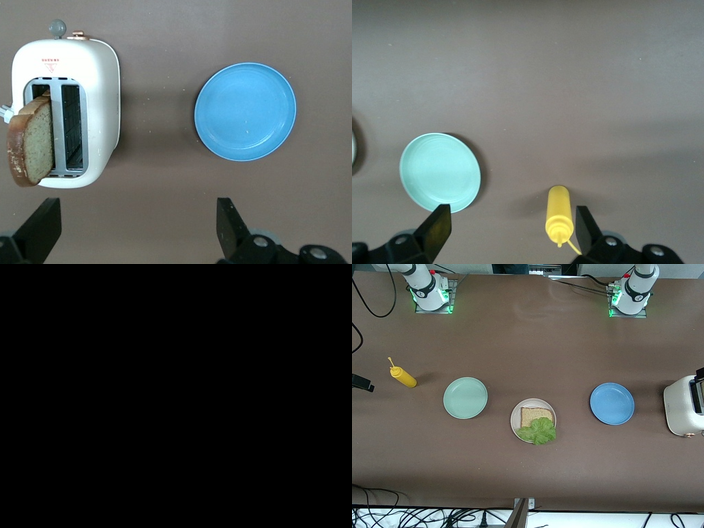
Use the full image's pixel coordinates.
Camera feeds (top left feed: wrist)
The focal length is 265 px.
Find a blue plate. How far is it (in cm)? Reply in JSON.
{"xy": [244, 111], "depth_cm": 53.1}
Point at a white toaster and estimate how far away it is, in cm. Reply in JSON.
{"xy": [100, 101], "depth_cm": 37.9}
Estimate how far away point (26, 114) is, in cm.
32.4
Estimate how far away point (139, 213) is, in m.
0.589
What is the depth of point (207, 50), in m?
0.512
